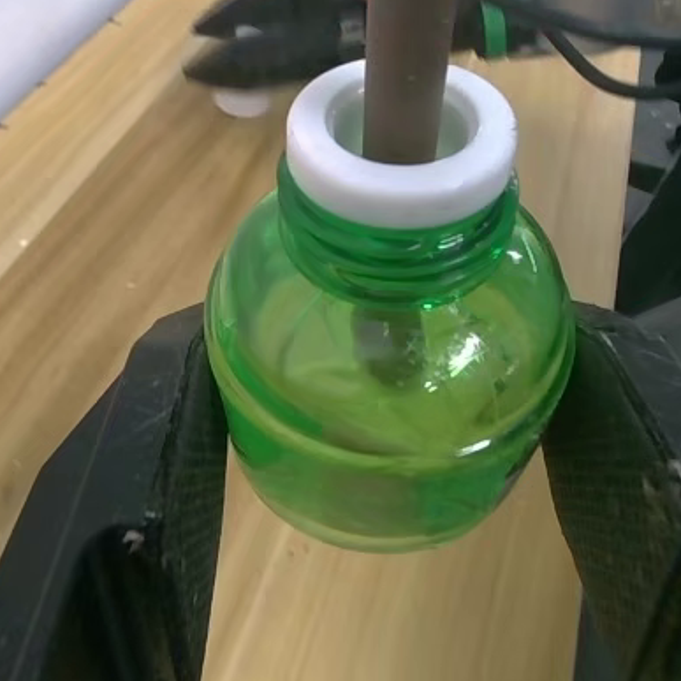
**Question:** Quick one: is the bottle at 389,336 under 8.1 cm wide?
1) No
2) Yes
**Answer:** 2) Yes

